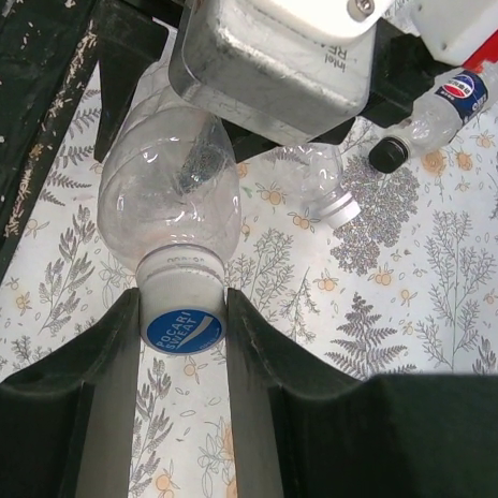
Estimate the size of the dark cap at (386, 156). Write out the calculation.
Real span ≈ 3.2 cm
Edge pixels: (375, 168), (401, 142)
Span in the image = √((401 − 375)² + (168 − 142)²) = 37 px
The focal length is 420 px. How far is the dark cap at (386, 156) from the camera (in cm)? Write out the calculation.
Depth = focal length × real span / span in the image = 420 × 3.2 / 37 = 36.3 cm
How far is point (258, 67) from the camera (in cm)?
8.5
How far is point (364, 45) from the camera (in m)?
0.092
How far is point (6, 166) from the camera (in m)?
0.357
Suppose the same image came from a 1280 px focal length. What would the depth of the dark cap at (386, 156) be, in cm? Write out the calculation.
Depth = focal length × real span / span in the image = 1280 × 3.2 / 37 = 110.7 cm
